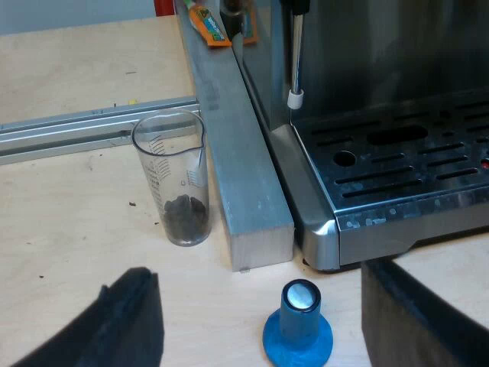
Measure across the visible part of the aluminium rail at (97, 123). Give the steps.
Real size ≈ 3.9 cm
Edges: (95, 110), (101, 148)
Size in pixels = sqrt((101 - 95)^2 + (148 - 110)^2) = 38 px
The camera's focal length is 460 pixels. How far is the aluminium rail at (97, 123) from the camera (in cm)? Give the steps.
Depth = focal length * real size / size in pixels = 460 * 3.9 / 38 = 47.2 cm
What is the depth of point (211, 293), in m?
0.370
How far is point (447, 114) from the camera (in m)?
0.424
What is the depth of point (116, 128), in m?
0.474
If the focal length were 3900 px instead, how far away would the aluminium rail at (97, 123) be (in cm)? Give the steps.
Depth = focal length * real size / size in pixels = 3900 * 3.9 / 38 = 400.3 cm
